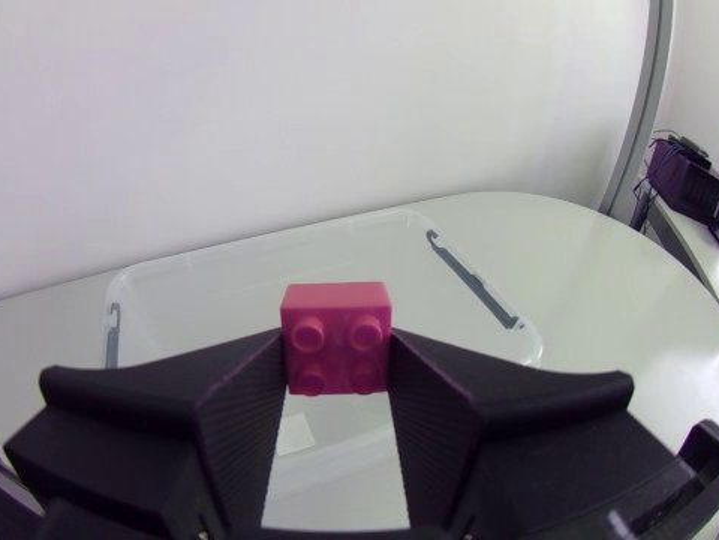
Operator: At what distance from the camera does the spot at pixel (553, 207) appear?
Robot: 72.6 cm.
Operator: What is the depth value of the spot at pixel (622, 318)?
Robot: 45.8 cm.
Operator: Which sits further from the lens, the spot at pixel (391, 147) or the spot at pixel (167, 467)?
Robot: The spot at pixel (391, 147).
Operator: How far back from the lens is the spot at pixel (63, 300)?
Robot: 40.4 cm.
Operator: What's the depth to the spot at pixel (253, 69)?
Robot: 40.4 cm.
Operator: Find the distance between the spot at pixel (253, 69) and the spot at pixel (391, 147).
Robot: 29.2 cm.
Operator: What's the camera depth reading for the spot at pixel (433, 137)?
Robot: 62.6 cm.
